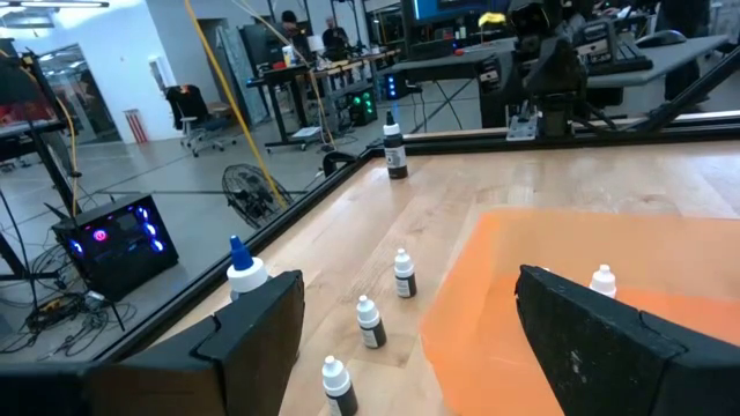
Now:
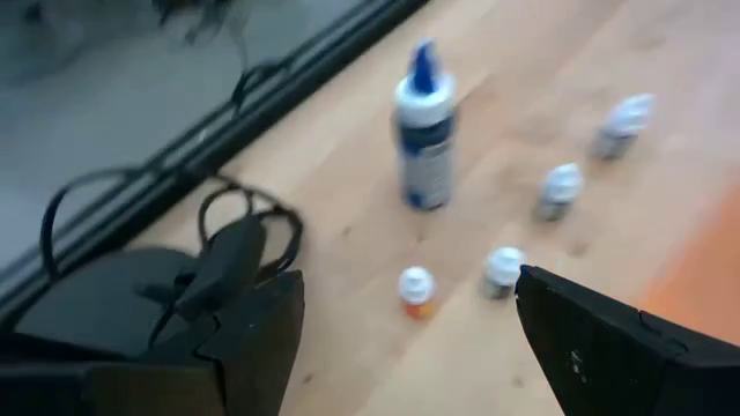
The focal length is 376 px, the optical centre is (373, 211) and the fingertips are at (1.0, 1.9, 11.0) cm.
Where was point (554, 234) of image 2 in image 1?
[382, 355]
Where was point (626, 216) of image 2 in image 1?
[428, 327]
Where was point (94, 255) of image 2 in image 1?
out of view
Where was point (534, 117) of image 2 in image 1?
[354, 288]
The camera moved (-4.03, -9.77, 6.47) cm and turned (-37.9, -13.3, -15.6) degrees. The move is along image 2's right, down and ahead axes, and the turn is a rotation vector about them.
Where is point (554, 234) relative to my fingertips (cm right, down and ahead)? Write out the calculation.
Same point in image 1: (382, 355)
Lens distortion: small
With the camera's turn undone = (382, 355) rotated by (37.9, 13.3, 15.6) degrees = (468, 109)
Disparity in y = 109 - 234 = -125 px
Pixels from centre = 109 - 211 = -102 px
Depth = (focal length × move down - pixels from centre × move ahead) / disparity = (376 × (-9.77) - (-102) × 6.47) / (-125) = (-3673.52 - (-659.94)) / (-125) = -3013.58 / (-125) = 24.1 cm
Right of the camera = (x - centre x) × depth / focal length = (554 - 373) × 24.1 / 376 = 11.6 cm
Down from the camera = (y - centre y) × depth / focal length = (234 - 211) × 24.1 / 376 = 1.5 cm
Offset = (right, down, depth) - fingertips = (11.6, 1.5, 24.1) - (1.0, 1.9, 11.0) = (10.6, -0.4, 13.1) cm
Is that point where the fingertips would close? no
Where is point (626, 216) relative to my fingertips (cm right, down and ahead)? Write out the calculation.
Same point in image 1: (428, 327)
Lens distortion: small
With the camera's turn undone = (428, 327) rotated by (37.9, 13.3, 15.6) degrees = (525, 95)
Disparity in y = 95 - 216 = -121 px
Pixels from centre = 95 - 211 = -116 px
Depth = (focal length × move down - pixels from centre × move ahead) / disparity = (376 × (-9.77) - (-116) × 6.47) / (-121) = (-3673.52 - (-750.52)) / (-121) = -2923 / (-121) = 24.2 cm
Right of the camera ≈ 16.5 cm
Down from the camera ≈ 0.3 cm
Offset = (right, down, depth) - fingertips = (16.5, 0.3, 24.2) - (1.0, 1.9, 11.0) = (15.5, -1.6, 13.2) cm
Is that point where the fingertips would close? no
